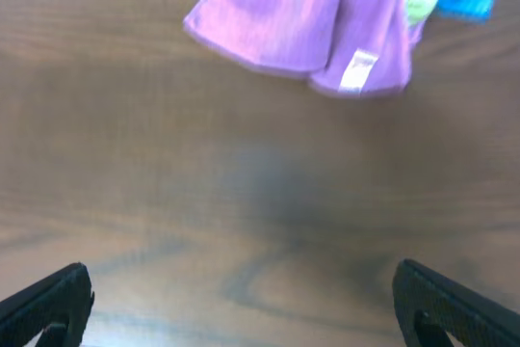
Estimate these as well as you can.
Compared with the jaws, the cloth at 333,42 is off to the right.
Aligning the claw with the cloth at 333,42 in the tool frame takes 0.088 meters right and 0.060 meters up.
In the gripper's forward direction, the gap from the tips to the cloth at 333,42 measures 0.239 meters.
